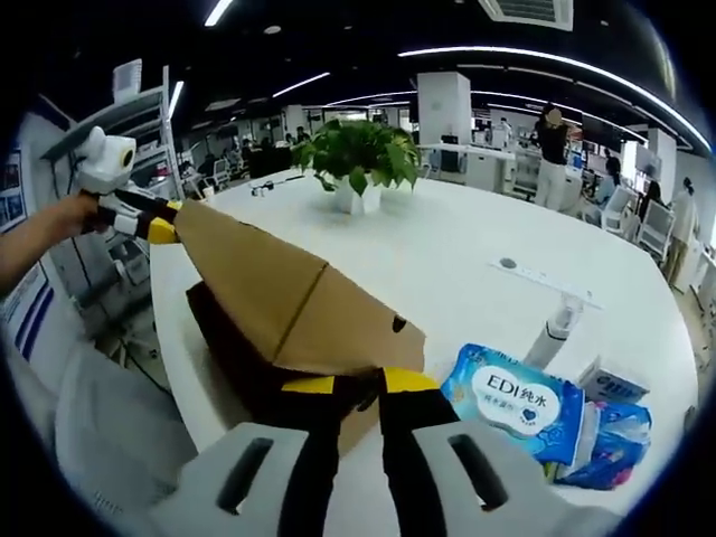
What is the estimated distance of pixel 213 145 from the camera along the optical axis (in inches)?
183.14

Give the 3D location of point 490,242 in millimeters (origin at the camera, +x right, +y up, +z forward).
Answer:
(322, 55, 514)

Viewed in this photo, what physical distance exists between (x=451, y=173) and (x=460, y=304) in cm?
429.9

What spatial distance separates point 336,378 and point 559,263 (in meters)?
0.583

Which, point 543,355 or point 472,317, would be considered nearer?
point 543,355

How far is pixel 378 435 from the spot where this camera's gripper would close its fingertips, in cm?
13.8

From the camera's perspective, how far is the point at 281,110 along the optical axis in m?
5.264

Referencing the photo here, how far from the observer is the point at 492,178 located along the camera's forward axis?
249.8cm

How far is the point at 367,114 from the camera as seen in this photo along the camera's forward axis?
538.7 centimetres

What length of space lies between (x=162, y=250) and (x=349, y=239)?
0.722m

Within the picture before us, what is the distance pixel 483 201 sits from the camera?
769 mm

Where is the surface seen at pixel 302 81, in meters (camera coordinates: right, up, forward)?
(-1.361, 4.402, 4.275)

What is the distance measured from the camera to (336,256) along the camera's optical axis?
503mm

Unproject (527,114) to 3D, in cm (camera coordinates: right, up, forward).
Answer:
(435.7, 389.1, 399.8)

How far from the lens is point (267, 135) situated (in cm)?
534.4

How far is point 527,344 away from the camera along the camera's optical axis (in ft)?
0.859

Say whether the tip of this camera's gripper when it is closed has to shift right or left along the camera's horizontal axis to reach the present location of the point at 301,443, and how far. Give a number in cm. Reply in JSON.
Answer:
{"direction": "left", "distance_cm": 2.7}

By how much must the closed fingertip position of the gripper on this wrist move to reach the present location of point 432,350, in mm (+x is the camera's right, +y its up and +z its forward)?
(84, -57, 156)

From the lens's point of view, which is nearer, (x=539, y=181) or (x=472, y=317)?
(x=472, y=317)

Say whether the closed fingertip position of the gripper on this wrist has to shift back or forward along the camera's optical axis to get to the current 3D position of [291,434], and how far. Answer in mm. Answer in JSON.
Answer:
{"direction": "back", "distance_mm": 74}

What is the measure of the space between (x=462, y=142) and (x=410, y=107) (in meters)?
1.713

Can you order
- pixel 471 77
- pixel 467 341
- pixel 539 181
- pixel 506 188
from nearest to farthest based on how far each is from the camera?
1. pixel 467 341
2. pixel 539 181
3. pixel 506 188
4. pixel 471 77

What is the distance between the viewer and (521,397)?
0.165 m

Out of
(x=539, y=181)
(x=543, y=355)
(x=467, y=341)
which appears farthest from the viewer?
(x=539, y=181)

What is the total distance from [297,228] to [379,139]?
34.1cm

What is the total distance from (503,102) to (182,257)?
706.2cm

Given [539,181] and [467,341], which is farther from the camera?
[539,181]
